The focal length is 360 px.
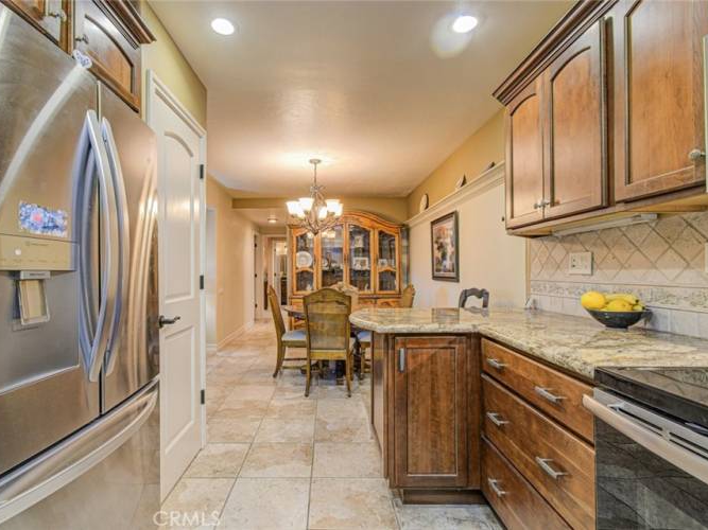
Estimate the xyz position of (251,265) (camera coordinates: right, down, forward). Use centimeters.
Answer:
(-230, 1, 775)

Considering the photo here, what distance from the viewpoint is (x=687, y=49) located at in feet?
3.93

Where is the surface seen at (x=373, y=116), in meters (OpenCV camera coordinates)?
(0.15, -1.26, 3.05)

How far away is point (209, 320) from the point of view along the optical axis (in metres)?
5.02

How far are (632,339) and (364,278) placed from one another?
179 inches

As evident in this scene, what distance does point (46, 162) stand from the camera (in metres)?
0.79

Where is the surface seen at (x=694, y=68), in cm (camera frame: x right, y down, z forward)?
(103, -60, 118)

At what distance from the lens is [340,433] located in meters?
2.63

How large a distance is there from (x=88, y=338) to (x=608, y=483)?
1.48 metres

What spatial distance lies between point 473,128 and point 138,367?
10.9 feet

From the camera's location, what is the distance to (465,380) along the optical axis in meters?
1.80

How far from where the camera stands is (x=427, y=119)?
3187 mm

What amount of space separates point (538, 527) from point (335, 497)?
96 centimetres

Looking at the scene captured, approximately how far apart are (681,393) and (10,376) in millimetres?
1441

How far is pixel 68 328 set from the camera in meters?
0.87

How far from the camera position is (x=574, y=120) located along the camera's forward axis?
167 cm

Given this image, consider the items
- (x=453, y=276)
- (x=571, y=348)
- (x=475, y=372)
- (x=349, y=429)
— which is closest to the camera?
(x=571, y=348)

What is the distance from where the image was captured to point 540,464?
131cm

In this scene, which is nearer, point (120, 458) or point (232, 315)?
point (120, 458)

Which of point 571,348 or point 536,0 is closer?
point 571,348

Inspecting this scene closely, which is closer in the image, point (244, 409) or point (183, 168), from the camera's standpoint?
point (183, 168)

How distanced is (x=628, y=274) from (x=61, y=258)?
2234mm

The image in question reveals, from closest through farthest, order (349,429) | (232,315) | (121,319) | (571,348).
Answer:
(121,319) → (571,348) → (349,429) → (232,315)
